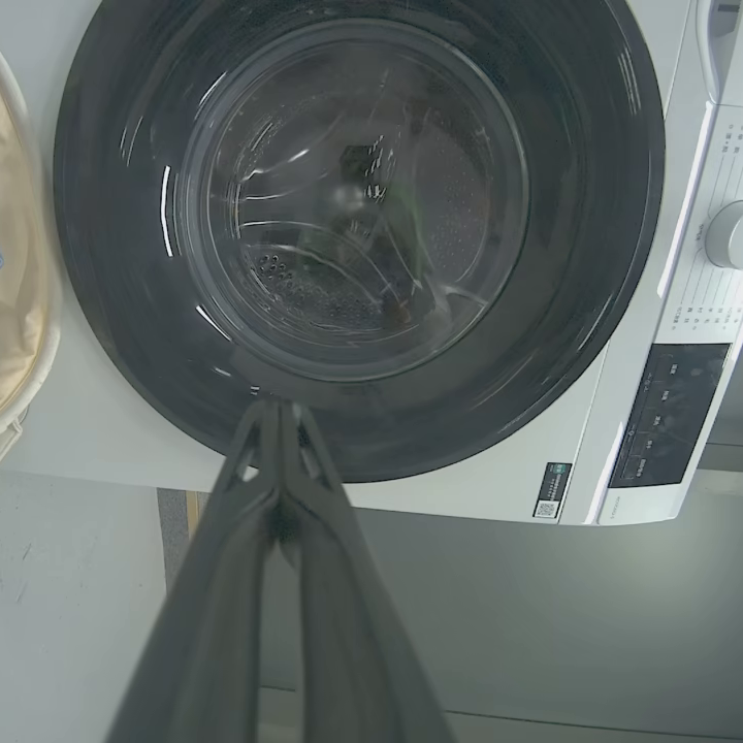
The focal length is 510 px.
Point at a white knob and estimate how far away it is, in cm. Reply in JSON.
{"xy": [742, 234], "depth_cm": 41.2}
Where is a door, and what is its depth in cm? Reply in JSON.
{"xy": [357, 227], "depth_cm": 48.7}
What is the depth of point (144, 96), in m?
0.416
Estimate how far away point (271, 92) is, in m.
0.452
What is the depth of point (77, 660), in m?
1.018
